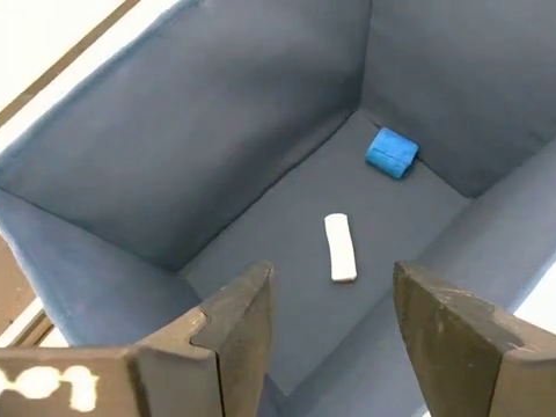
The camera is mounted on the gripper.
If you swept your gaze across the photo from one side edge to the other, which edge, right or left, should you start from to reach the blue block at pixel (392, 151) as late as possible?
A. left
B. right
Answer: A
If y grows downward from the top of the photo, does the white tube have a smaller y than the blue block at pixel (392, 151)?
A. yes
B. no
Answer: B
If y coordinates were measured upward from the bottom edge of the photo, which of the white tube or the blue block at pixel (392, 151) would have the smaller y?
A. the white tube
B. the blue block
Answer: A
